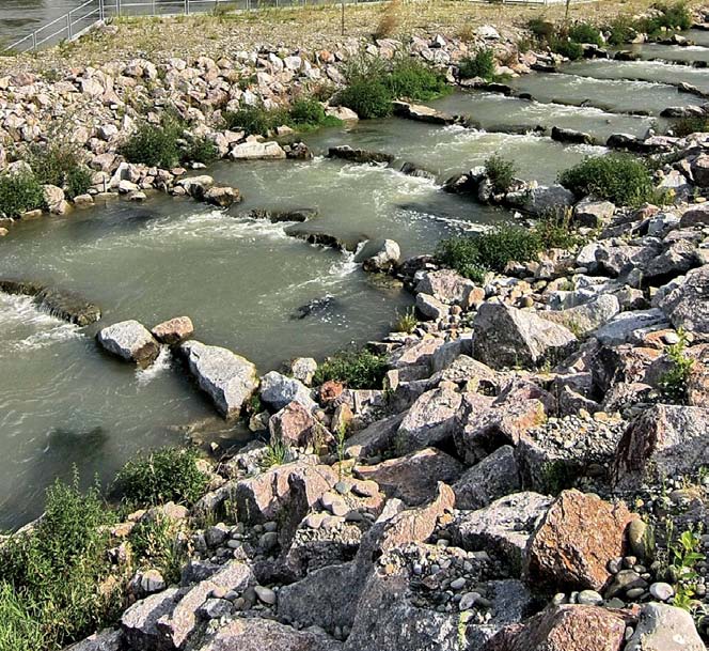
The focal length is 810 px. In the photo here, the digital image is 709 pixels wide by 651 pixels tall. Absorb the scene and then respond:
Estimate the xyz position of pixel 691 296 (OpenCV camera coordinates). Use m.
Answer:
(3.70, -0.32, 8.93)

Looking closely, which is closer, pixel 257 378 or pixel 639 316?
pixel 639 316

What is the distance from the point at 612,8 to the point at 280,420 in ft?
131

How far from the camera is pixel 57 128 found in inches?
852

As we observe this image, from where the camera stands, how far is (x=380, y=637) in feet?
16.6

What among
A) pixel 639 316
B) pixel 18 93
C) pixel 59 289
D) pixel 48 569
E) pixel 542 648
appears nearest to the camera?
pixel 542 648

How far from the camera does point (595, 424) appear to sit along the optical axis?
6.80 metres

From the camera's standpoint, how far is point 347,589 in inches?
235

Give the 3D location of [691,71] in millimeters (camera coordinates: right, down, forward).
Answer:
(13439, -10137, 32406)

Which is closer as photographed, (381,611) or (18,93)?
(381,611)

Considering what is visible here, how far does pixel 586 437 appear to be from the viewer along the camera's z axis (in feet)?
21.8

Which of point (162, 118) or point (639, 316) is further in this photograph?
point (162, 118)

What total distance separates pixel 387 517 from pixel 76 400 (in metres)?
7.40

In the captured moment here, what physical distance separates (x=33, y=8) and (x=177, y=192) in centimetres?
2249

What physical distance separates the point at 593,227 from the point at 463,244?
287 cm

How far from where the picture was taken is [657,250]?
1271cm

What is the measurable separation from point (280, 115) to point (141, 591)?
781 inches

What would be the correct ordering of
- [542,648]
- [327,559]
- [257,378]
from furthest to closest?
1. [257,378]
2. [327,559]
3. [542,648]

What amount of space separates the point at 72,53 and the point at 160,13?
328 inches

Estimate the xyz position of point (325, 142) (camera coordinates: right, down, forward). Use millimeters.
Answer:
(-878, -5457, 24281)

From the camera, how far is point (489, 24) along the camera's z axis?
36375 mm

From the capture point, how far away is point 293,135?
81.9ft

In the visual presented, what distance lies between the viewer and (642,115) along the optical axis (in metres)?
25.8
